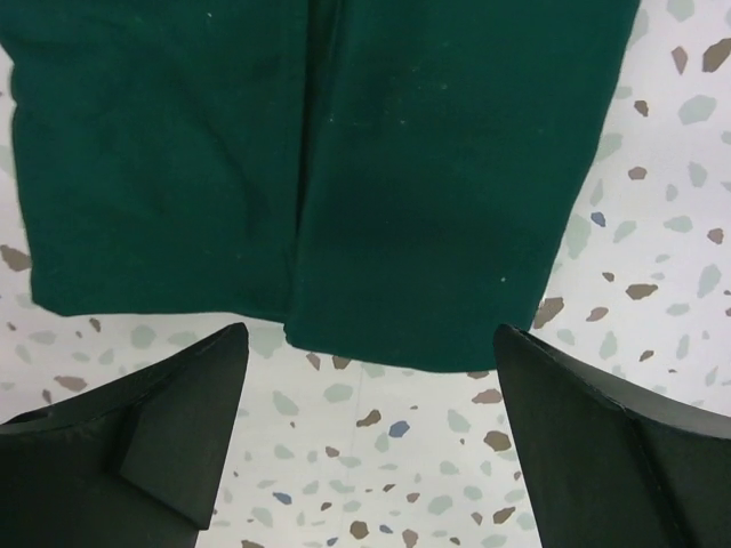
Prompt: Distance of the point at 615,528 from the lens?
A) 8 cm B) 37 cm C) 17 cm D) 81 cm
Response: A)

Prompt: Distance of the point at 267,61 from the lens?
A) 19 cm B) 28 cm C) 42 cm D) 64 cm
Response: A)

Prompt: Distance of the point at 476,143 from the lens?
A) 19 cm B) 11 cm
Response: A)

